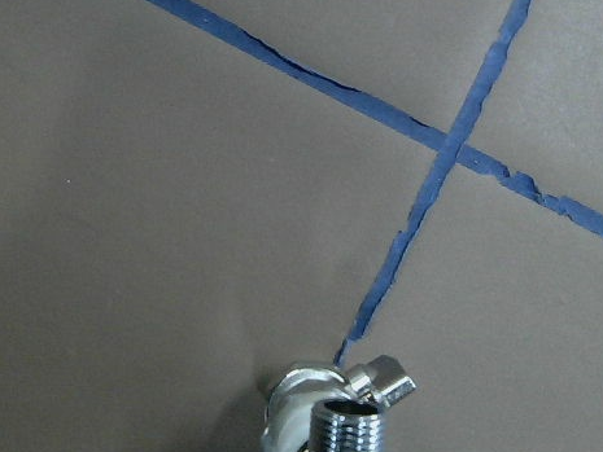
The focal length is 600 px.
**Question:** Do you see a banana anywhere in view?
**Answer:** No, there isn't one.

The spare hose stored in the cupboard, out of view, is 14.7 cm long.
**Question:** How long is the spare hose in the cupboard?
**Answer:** The spare hose is 14.7 cm long.

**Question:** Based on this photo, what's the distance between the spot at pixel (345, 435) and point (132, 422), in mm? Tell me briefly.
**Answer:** My estimate is 153 millimeters.

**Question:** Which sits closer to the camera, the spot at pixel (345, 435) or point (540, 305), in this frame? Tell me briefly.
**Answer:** The spot at pixel (345, 435) is in front.

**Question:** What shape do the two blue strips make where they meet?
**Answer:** A cross

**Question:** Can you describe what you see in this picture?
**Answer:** A shiny metal fitting with a threaded end sits at the bottom of the view, over a plain grey-brown surface marked with two crossing blue strips.

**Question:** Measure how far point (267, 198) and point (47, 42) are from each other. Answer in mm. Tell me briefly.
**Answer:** Best guess: 131 millimeters.

